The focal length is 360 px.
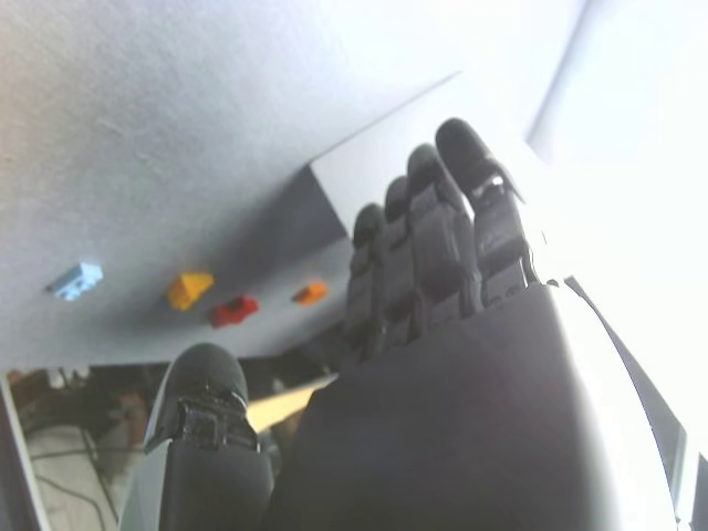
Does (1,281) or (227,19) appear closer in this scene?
(227,19)

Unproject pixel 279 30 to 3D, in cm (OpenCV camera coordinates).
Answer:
(-5.0, -12.6, 18.1)

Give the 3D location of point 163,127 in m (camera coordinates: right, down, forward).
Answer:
(-0.117, -0.084, 0.196)

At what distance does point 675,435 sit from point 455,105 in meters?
0.56

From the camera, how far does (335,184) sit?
10.92 inches

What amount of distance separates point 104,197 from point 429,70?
0.759 feet

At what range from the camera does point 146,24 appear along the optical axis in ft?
0.49

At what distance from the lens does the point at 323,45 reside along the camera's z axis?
202mm

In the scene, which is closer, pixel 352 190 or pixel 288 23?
pixel 288 23

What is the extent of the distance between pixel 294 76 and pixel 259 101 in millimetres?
25

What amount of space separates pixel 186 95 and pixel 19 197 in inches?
4.13

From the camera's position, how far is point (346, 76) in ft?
0.75

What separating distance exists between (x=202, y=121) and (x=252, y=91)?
0.108ft

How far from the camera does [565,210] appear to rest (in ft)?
0.80

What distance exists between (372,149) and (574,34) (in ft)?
0.71

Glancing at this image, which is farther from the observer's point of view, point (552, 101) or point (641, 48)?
point (552, 101)

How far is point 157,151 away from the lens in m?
0.21

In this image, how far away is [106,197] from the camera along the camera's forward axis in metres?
0.22

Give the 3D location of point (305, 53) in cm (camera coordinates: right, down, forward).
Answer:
(-4.0, -12.6, 20.0)

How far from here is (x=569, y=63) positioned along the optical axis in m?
0.35

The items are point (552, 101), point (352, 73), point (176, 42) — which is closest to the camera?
point (176, 42)

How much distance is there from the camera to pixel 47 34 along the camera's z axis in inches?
5.27

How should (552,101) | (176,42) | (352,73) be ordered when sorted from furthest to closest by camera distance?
(552,101)
(352,73)
(176,42)
